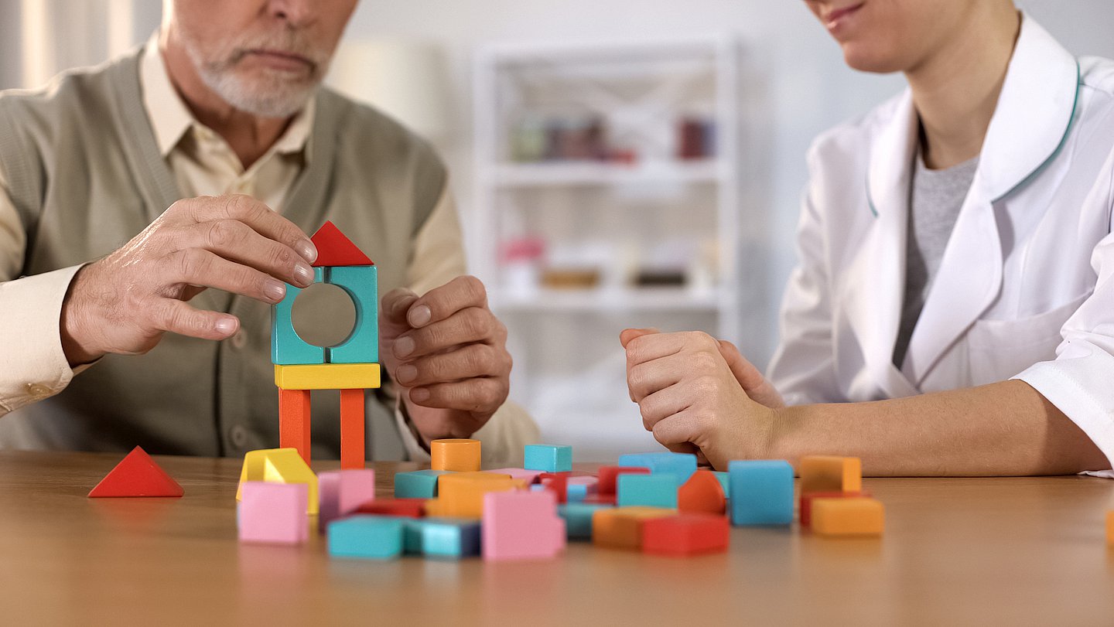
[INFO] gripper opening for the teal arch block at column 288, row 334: 37 millimeters
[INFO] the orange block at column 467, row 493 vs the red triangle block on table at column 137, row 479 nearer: The orange block
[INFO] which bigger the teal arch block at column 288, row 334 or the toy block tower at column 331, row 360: The toy block tower
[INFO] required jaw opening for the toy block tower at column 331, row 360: 70 millimeters
